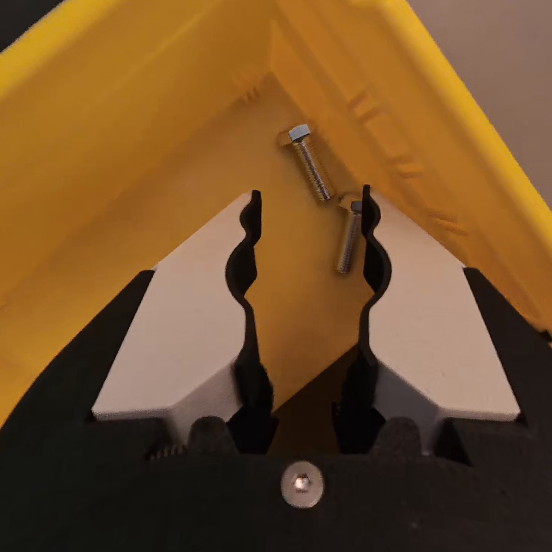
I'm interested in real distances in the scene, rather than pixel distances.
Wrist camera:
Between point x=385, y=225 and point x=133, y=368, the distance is 2.9 in.
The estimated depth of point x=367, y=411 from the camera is 8.0 in.
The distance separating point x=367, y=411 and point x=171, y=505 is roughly 6.5 in.
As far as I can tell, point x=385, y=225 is 4.2 in from the camera.
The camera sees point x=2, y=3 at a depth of 6.1 in.
